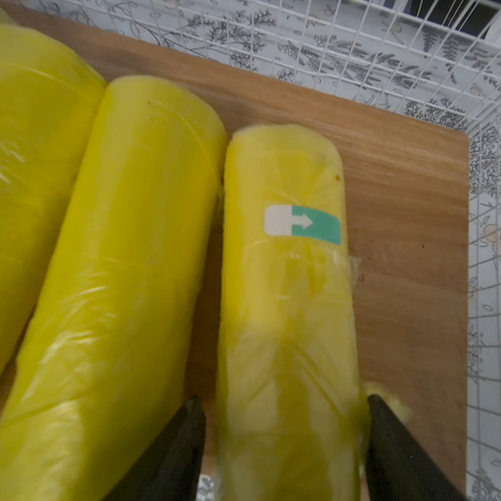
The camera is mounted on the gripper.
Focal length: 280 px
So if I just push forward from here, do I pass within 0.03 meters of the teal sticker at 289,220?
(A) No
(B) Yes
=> (A) No
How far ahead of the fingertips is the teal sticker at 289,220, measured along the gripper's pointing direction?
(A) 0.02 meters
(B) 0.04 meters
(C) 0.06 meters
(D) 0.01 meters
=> (A) 0.02 meters
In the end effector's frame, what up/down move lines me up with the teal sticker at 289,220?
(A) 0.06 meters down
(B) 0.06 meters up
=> (B) 0.06 meters up
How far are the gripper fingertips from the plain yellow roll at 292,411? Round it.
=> 0.02 meters
